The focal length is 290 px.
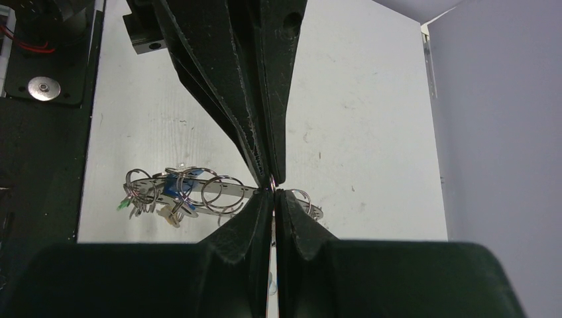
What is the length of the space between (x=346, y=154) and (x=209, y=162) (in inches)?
10.35

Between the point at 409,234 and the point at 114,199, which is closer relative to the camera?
the point at 114,199

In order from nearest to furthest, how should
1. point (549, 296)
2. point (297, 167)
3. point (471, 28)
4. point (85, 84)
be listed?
1. point (85, 84)
2. point (297, 167)
3. point (549, 296)
4. point (471, 28)

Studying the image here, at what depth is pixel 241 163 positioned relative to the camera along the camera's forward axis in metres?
0.43

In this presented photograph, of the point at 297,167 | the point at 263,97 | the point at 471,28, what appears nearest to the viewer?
the point at 263,97

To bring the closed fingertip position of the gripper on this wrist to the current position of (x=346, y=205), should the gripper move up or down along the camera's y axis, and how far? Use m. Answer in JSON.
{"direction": "down", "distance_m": 0.067}

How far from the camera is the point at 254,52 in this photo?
107 mm

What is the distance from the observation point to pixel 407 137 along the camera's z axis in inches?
25.40

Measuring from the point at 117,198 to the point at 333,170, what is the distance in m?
0.34

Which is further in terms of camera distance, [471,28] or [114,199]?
[471,28]

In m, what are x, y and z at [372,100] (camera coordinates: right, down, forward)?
(0.199, -0.124, 0.610)

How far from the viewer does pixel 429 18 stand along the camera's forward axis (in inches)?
30.05

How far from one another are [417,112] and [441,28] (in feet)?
0.88

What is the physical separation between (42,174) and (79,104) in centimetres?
9.0

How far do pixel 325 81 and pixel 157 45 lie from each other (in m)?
0.44

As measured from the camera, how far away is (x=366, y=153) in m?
0.57

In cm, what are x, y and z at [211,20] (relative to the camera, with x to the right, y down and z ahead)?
(-2.1, -4.4, 9.1)

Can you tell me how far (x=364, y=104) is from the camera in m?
0.60

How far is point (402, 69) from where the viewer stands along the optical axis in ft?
2.25

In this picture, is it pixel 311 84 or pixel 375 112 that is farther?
pixel 375 112

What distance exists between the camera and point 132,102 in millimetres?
375

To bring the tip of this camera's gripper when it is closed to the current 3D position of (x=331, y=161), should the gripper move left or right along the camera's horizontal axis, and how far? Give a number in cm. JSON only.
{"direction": "right", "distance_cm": 9.7}

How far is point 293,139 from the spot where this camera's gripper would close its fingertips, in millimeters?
344

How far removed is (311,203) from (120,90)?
327mm

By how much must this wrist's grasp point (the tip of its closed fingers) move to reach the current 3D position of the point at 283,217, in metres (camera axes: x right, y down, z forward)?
(0.005, 0.003, -0.046)

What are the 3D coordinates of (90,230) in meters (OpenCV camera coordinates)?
(-0.216, 0.083, 0.326)

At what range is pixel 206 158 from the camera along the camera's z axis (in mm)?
409
